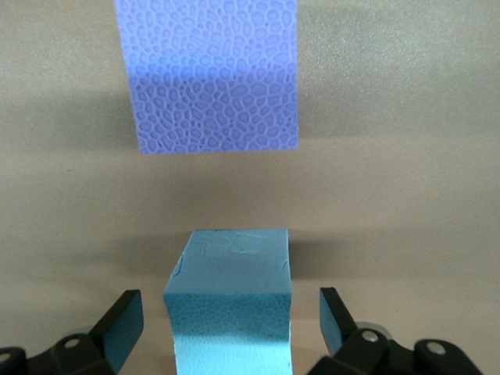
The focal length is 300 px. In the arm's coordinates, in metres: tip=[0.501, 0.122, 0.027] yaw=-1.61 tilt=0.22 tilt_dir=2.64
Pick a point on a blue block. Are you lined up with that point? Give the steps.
Blue block: pixel (231, 304)
Spot straight below the gripper: (231, 298)
Offset right in the picture ~ 0.005 m
Offset up in the picture ~ 0.019 m
Picture right, in the arm's axes = (cos(yaw), sin(yaw)) = (cos(-1.61), sin(-1.61)) = (-0.039, -0.999)
Picture up, in the arm's axes = (-sin(yaw), cos(yaw)) = (0.999, -0.039)
Move = offset right * picture right + offset up * picture up = 0.005 * (-0.039, -0.999) + 0.019 * (0.999, -0.039) = (0.019, -0.006) m
Target = tip + move = (0.501, 0.122) + (0.019, -0.006) = (0.520, 0.116) m
Length of the move = sqrt(0.019**2 + (-0.006)**2) = 0.01992 m
Lined up (within 0.02 m)? 0.01992 < 0.02, so yes
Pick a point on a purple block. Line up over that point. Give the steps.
Purple block: pixel (212, 73)
Spot straight below the gripper: (231, 298)
Offset right in the picture ~ 0.003 m
Offset up in the picture ~ 0.112 m
Picture right, in the arm's axes = (cos(yaw), sin(yaw)) = (cos(-1.61), sin(-1.61)) = (-0.039, -0.999)
Picture up, in the arm's axes = (-sin(yaw), cos(yaw)) = (0.999, -0.039)
Move = offset right * picture right + offset up * picture up = 0.003 * (-0.039, -0.999) + 0.112 * (0.999, -0.039) = (0.112, -0.007) m
Target = tip + move = (0.501, 0.122) + (0.112, -0.007) = (0.613, 0.115) m
Length of the move = sqrt(0.112**2 + (-0.007)**2) = 0.112 m
Lined up to begin with (within 0.02 m)? 0.112 >= 0.02, so no
